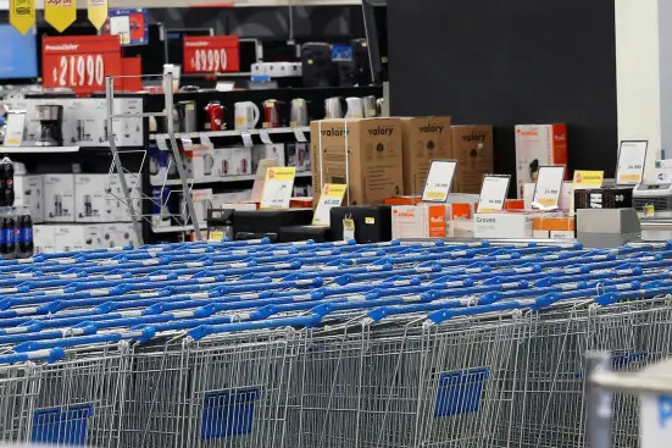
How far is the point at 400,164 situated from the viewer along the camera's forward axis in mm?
13436

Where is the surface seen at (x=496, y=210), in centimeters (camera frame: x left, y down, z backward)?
(-98, -8, -1246)

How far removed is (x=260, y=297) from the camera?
700cm

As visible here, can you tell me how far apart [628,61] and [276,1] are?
2028 centimetres

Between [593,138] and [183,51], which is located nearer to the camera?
[593,138]

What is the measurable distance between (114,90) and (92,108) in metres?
0.80

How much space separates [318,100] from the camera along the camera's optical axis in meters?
17.9

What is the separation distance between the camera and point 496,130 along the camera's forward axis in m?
14.2

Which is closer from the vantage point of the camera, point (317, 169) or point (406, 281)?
point (406, 281)

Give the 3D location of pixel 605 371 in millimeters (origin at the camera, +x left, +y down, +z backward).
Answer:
(-442, 243, -3346)

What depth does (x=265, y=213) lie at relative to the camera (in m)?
13.6

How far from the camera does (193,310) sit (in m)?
6.72

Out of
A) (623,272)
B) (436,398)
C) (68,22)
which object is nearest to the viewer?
(436,398)

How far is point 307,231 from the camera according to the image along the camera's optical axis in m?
13.0

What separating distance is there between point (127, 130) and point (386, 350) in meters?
9.01

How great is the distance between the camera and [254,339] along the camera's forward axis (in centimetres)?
631

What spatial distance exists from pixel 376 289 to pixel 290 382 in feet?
2.96

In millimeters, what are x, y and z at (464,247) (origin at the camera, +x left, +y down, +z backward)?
(-580, 105, -9276)

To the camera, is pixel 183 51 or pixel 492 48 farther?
pixel 183 51

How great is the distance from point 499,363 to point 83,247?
887cm

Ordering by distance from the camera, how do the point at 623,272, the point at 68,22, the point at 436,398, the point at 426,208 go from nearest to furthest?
the point at 436,398, the point at 623,272, the point at 426,208, the point at 68,22

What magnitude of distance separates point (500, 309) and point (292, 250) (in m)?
2.88

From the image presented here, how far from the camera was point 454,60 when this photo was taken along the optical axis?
14.3 metres
